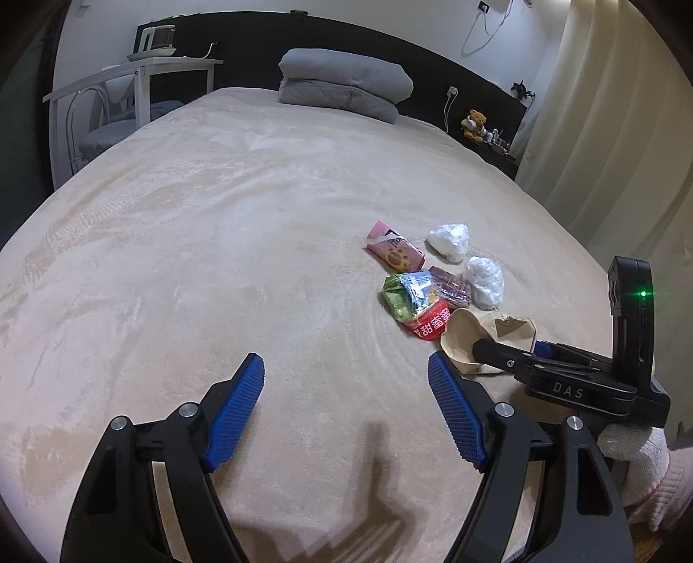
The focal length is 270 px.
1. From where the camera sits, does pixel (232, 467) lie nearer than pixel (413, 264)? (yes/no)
yes
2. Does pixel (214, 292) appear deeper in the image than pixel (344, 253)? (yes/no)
no
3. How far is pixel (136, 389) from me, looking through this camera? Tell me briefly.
About 115 mm from the camera.
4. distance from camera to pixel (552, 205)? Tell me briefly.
About 1424 mm from the camera.
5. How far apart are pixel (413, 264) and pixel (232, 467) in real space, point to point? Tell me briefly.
Straight line: 230 mm.
